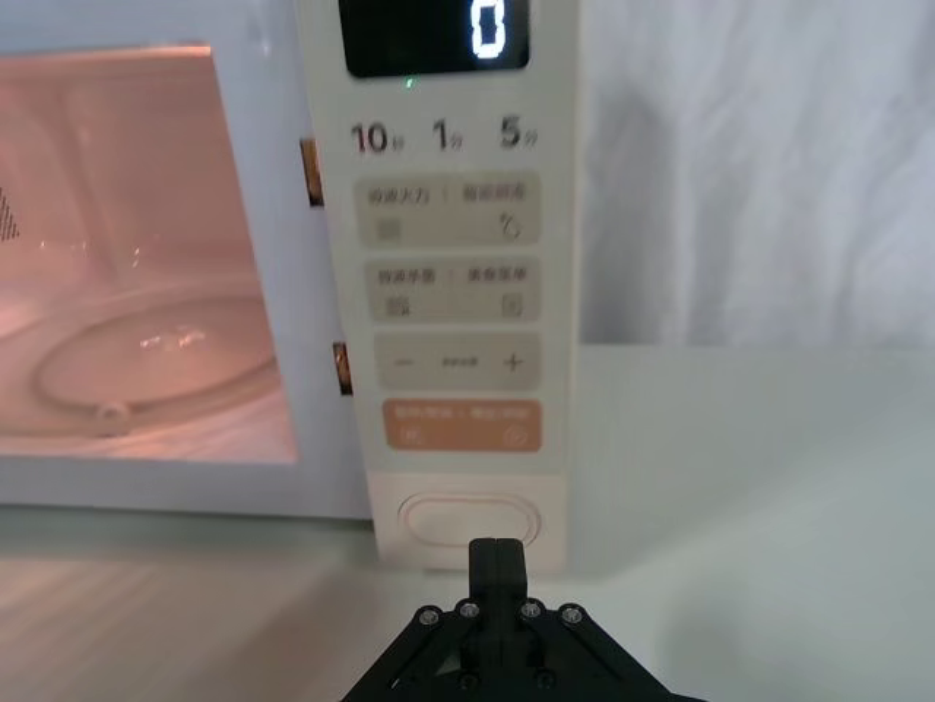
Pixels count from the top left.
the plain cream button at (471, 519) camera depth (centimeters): 24
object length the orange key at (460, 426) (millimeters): 59
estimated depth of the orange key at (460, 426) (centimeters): 22
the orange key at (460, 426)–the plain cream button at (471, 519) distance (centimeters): 5
